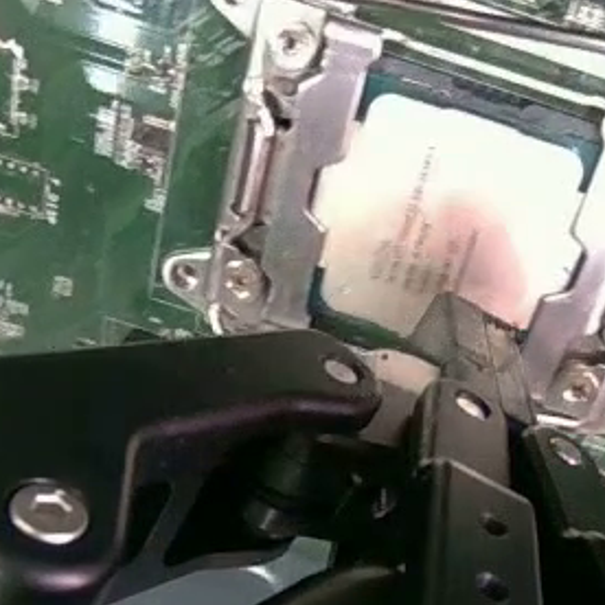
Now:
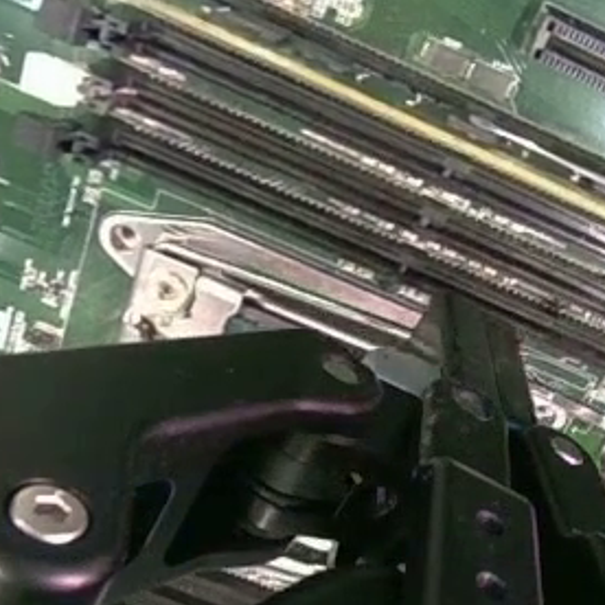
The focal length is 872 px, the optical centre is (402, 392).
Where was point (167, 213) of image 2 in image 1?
out of view
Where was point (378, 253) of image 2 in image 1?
out of view
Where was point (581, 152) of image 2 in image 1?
out of view
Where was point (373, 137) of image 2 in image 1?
out of view
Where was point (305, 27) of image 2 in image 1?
out of view
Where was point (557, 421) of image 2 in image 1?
out of view
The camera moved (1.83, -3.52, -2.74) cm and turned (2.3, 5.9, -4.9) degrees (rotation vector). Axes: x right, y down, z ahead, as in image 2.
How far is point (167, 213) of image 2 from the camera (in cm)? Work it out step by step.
Same point in image 1: out of view, so can't triangulate
Depth by eye ≈ 17.4 cm
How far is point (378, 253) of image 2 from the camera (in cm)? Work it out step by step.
Same point in image 1: out of view, so can't triangulate
Depth by eye ≈ 17.2 cm
